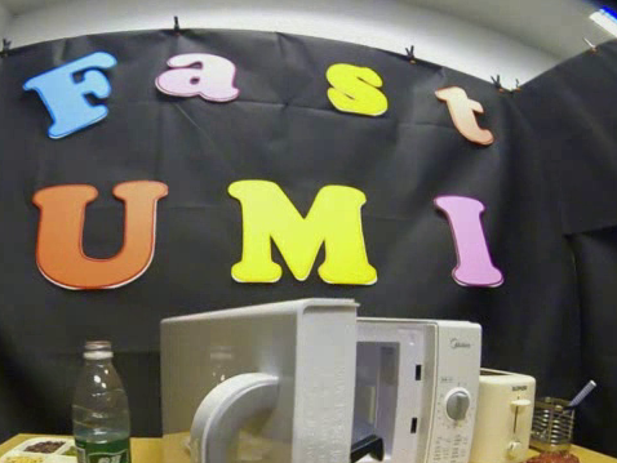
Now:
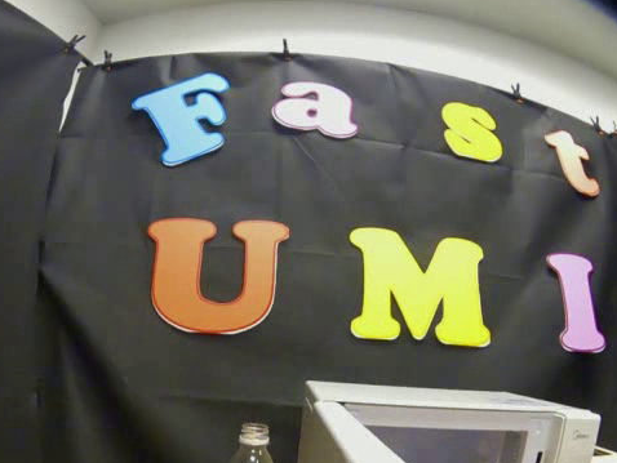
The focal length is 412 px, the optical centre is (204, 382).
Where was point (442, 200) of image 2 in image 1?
[323, 152]
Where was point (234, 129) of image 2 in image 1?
[118, 101]
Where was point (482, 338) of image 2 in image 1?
[367, 276]
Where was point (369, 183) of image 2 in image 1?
[249, 141]
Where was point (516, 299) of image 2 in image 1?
[403, 239]
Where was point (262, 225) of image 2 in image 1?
[142, 184]
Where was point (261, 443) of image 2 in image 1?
[104, 356]
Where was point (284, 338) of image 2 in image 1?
[166, 288]
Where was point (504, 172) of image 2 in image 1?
[389, 124]
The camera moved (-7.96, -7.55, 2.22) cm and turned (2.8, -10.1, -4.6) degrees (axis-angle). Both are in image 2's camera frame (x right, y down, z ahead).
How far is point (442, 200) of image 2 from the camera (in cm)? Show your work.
In image 1: (323, 152)
Lens distortion: too large to triangulate
Depth ≈ 75.2 cm
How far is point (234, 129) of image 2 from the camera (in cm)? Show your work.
In image 1: (118, 101)
Lens distortion: too large to triangulate
Depth ≈ 79.9 cm
